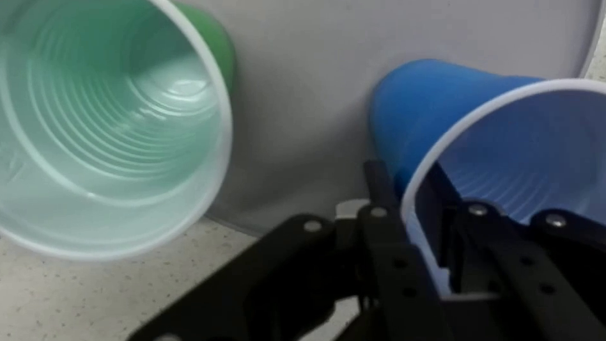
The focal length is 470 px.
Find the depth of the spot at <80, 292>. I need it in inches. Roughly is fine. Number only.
12
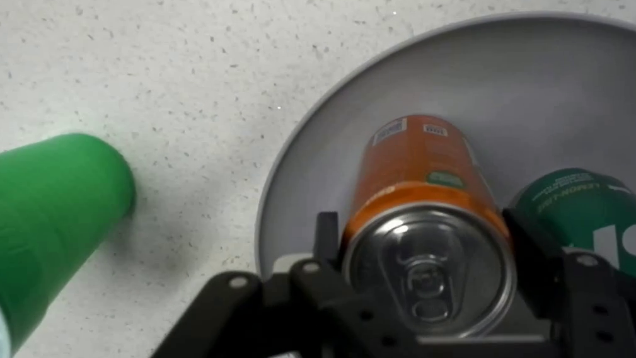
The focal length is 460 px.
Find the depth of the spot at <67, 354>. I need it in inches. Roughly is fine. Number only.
13
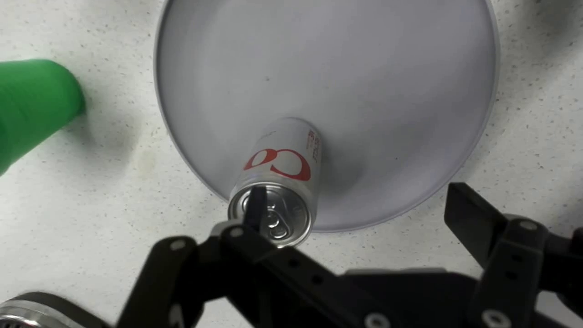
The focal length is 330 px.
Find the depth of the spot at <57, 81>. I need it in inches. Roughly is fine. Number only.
11
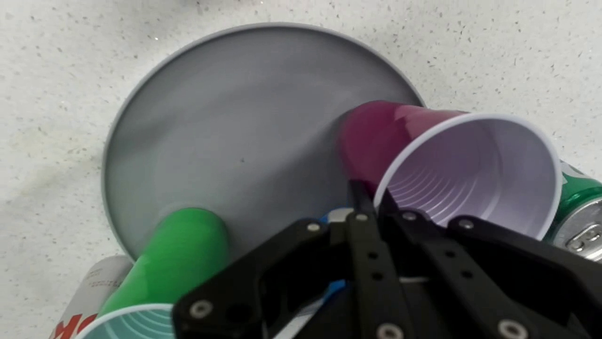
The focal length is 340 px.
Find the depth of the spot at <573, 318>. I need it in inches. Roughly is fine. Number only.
4
